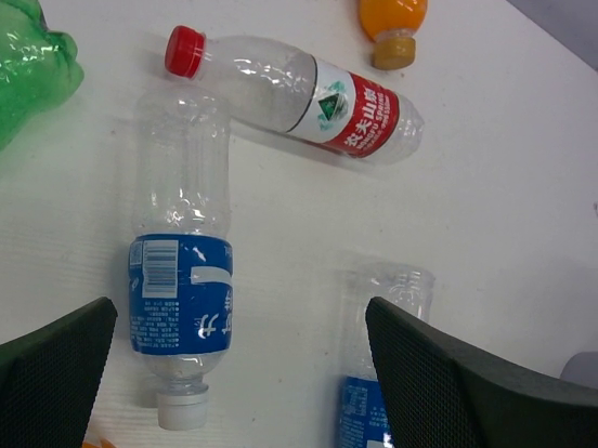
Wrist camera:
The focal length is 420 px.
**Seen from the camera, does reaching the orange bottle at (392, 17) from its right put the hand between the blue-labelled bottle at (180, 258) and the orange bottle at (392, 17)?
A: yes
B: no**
B: no

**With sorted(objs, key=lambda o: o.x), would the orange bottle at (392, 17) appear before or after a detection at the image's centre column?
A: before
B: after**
B: after

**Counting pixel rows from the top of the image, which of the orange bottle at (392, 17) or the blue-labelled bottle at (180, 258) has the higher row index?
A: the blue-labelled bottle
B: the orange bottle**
A: the blue-labelled bottle

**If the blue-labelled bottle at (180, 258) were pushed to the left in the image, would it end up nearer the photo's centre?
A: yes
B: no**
B: no

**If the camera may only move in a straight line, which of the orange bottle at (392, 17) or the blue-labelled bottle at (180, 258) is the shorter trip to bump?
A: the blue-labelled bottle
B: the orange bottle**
A: the blue-labelled bottle

